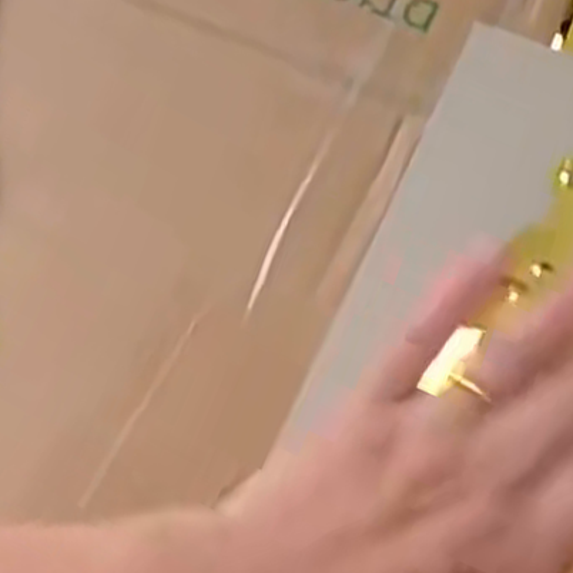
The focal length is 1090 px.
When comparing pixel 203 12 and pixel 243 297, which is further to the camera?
pixel 203 12

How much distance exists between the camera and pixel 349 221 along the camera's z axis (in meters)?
0.347

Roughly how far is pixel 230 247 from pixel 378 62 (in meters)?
0.086

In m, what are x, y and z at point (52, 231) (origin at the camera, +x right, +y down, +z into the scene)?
(-0.073, -0.017, 0.351)

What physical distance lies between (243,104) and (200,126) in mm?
16

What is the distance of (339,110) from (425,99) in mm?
29

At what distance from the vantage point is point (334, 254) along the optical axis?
1.126 ft

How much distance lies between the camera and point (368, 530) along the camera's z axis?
0.818ft

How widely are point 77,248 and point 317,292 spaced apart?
0.075 metres

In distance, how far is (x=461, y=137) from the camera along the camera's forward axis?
35.1 cm

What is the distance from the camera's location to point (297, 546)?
0.244 metres

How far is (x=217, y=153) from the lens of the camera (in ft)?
1.182

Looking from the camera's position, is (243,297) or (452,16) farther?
(452,16)

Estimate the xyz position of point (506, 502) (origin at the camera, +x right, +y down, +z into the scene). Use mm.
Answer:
(53, 52, 257)

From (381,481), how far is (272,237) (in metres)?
0.113

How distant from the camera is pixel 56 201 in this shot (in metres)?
0.354

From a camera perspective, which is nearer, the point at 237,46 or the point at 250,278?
the point at 250,278

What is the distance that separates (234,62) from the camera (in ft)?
1.237

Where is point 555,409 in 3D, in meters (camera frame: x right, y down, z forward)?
(0.067, 0.031, 0.266)

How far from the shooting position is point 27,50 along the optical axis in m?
0.384

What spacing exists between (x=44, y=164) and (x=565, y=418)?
0.187 meters
